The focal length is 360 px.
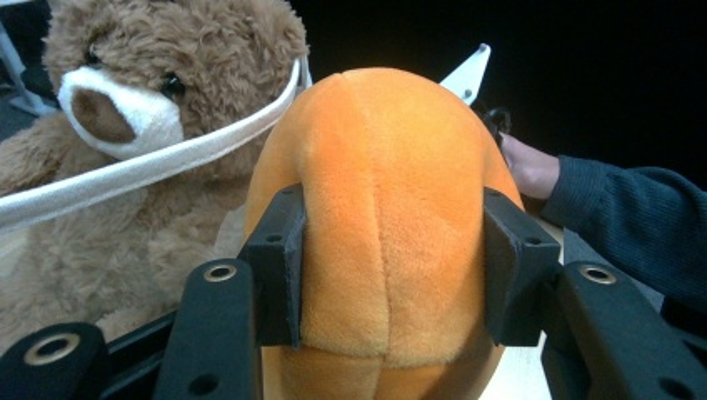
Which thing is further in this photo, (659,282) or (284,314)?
(659,282)

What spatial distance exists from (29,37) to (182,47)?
221.1 centimetres

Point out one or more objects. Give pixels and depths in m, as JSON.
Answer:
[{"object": "plush pumpkin", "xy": [387, 225], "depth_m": 0.084}]

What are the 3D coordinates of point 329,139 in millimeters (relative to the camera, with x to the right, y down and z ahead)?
(-6, -16, 93)

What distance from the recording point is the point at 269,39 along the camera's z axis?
0.615ft

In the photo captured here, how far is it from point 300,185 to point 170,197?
0.157 meters

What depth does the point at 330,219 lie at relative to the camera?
8.6 cm

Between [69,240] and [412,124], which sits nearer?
[412,124]

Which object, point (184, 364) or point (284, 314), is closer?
point (184, 364)

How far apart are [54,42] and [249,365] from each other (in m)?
0.217

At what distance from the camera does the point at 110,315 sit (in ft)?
0.739

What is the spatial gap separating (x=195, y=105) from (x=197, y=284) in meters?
0.143

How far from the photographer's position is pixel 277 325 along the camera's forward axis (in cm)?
7.9

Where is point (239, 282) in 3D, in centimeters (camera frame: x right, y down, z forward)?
(-2.2, 1.5, 6.8)

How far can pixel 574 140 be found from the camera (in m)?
1.085

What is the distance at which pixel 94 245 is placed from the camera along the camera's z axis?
219 millimetres

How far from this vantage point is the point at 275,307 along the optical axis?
78 millimetres

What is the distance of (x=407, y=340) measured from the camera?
0.082 m
